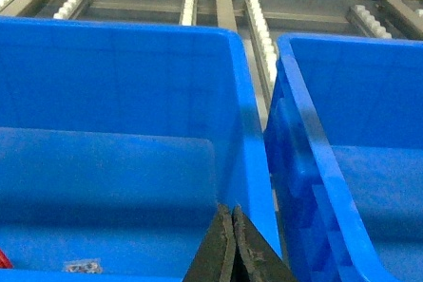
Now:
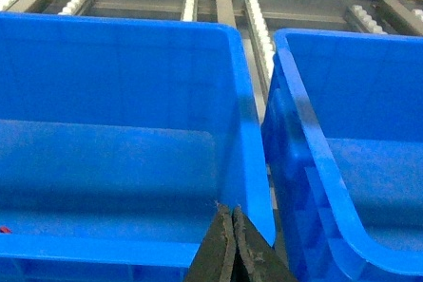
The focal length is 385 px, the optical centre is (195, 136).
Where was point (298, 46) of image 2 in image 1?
[302, 51]
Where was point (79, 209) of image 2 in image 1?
[74, 222]
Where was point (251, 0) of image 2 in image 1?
[252, 0]
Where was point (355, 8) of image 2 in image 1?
[357, 8]
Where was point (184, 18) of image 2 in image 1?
[184, 19]
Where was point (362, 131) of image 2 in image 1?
[368, 138]
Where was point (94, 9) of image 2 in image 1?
[91, 9]
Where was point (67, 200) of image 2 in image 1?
[62, 213]
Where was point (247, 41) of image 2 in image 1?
[248, 42]
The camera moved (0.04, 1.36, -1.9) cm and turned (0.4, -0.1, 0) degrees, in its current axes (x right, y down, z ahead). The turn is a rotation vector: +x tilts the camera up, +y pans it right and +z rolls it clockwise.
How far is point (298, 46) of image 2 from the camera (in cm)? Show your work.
Match in image 1: (302, 51)
Lens distortion: small
Corrected for the turn = (302, 51) rotated by (-0.4, 0.1, 0) degrees = (303, 54)
Disparity in y = 54 - 46 = 8 px, too small to triangulate
Depth by eye ~ 46.1 cm
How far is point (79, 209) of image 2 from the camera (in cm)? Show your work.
Match in image 1: (74, 222)
Lens distortion: small
Corrected for the turn = (74, 222) rotated by (-0.4, 0.1, 0) degrees = (75, 225)
Disparity in y = 225 - 209 = 16 px
Pixels from centre = 225 - 136 = 89 px
Depth = (focal length * move down - pixels from centre * move ahead) / disparity = (385 * 1.36 - 89 * (-1.9)) / 16 = (523.6 - (-169.1)) / 16 = 692.7 / 16 = 43.3 cm
